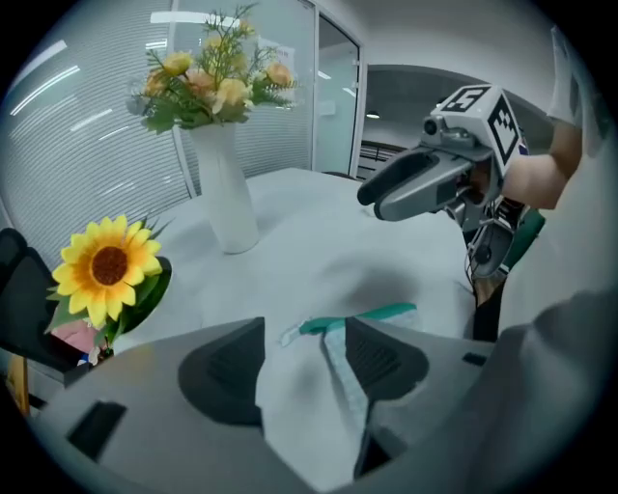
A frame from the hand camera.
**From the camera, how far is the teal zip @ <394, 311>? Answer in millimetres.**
173mm

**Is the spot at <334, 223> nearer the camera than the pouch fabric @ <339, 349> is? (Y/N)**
N

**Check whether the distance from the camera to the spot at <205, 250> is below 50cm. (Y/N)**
Y

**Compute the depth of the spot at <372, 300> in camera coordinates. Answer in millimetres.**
210mm

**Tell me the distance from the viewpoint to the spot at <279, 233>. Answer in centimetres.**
34.3cm

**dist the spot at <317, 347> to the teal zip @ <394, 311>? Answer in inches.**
4.5in

